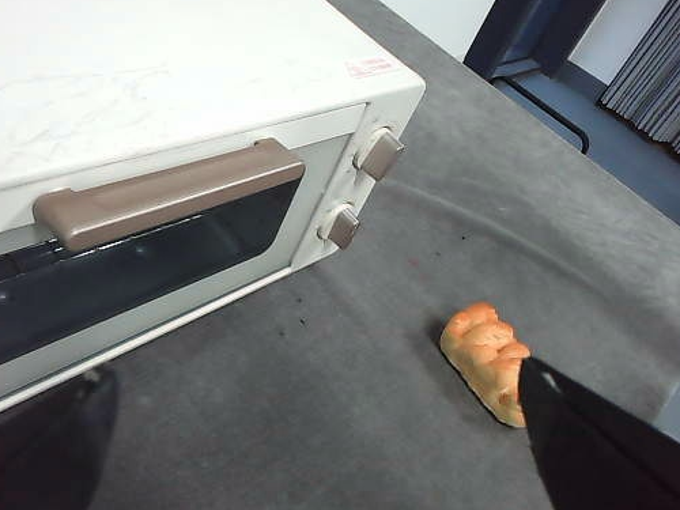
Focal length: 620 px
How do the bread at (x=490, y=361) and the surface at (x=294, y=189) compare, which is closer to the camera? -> Pretty sure it's the surface at (x=294, y=189).
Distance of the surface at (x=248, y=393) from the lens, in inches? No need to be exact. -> 18 in.
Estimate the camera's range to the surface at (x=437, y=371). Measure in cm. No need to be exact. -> I'd estimate 53 cm.
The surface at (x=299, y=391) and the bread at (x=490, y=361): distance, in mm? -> About 160 mm.
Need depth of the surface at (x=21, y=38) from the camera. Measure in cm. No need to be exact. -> The depth is 29 cm.
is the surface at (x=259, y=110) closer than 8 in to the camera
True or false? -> False.
